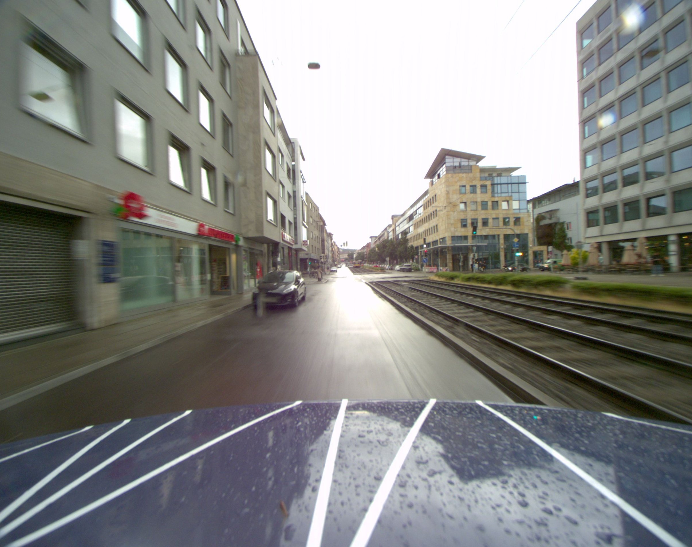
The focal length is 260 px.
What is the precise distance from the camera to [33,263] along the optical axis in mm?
6178

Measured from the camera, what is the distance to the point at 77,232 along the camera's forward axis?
607 centimetres

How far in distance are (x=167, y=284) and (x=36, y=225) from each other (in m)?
3.72

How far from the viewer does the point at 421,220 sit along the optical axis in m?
68.7

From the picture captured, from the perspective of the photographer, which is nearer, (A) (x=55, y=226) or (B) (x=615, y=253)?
(A) (x=55, y=226)

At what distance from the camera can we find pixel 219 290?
14248 mm

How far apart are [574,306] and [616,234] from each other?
1014 inches

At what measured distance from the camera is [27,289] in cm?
623

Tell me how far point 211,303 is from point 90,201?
20.7ft

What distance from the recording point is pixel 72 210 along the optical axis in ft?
19.4

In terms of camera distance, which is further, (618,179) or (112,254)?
(618,179)

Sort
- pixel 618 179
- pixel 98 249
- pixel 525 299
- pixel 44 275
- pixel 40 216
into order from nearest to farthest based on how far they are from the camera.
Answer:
1. pixel 40 216
2. pixel 44 275
3. pixel 98 249
4. pixel 525 299
5. pixel 618 179

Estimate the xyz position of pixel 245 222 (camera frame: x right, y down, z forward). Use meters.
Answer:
(-6.00, -3.06, 15.54)

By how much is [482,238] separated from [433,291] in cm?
4156

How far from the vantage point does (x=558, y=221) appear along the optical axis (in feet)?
184

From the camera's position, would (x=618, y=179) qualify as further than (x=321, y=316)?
Yes

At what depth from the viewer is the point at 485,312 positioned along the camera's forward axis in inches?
347

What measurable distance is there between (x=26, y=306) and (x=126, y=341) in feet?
6.21

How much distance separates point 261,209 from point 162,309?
28.0 ft

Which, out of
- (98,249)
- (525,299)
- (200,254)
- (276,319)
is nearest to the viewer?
(98,249)

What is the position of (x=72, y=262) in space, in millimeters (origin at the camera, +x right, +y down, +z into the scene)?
(-6377, -269, 6086)

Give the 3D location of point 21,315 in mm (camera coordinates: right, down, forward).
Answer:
(-7707, 989, 6215)

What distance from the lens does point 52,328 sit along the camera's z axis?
5.73 metres
